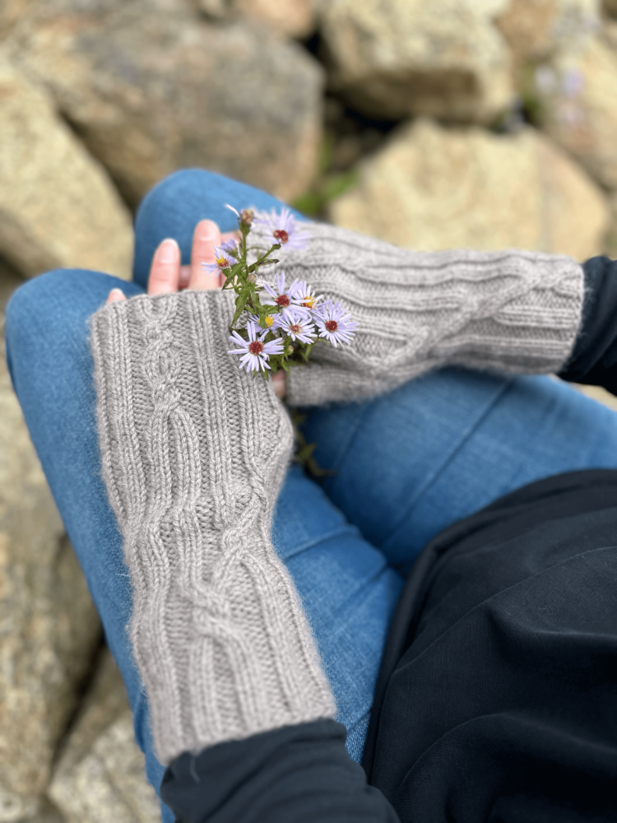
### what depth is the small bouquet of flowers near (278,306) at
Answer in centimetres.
37.8 cm

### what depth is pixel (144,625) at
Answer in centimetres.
36.5 cm

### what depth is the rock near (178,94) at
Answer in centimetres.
71.1 cm

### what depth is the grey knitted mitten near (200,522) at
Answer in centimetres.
38.7 cm

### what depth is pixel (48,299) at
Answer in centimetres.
47.0 cm

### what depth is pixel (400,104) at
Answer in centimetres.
89.3 cm

